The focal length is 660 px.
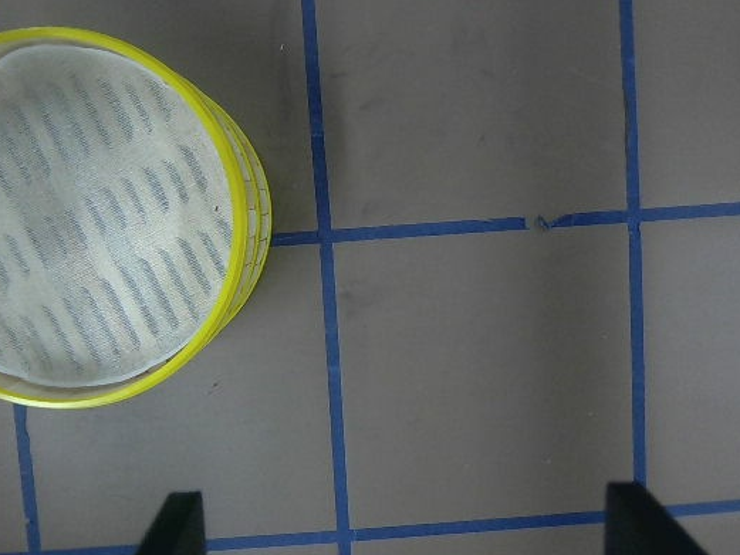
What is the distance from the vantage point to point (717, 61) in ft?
1.624

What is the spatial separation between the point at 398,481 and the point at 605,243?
24.6cm

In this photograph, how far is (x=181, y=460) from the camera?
20.25 inches

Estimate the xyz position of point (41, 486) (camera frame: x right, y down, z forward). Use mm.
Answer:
(-256, 163, 512)

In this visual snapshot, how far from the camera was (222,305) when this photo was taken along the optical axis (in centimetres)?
37.7

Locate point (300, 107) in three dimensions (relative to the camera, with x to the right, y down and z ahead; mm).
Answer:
(-52, -128, 486)

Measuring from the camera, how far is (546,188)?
50.1 cm

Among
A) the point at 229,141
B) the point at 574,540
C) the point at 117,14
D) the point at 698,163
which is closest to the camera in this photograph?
the point at 229,141

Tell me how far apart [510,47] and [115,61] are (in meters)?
0.280

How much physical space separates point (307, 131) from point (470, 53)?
0.135 meters

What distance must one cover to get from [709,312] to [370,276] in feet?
0.876

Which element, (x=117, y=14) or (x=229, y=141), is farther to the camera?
(x=117, y=14)

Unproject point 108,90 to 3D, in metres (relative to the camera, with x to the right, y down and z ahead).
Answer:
(-0.160, -0.115, 0.395)

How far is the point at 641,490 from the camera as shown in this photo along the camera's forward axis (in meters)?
0.142

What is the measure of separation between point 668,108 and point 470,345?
234mm

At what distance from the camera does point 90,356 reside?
41.6 cm

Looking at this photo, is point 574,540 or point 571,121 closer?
point 571,121

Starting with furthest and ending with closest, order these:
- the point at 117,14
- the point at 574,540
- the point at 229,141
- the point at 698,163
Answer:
the point at 574,540, the point at 698,163, the point at 117,14, the point at 229,141

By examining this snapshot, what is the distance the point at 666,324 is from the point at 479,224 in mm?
168

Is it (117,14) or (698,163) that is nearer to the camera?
(117,14)

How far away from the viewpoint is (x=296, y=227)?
497 millimetres

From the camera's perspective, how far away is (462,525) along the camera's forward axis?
20.89 inches

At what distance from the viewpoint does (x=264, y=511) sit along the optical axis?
522mm
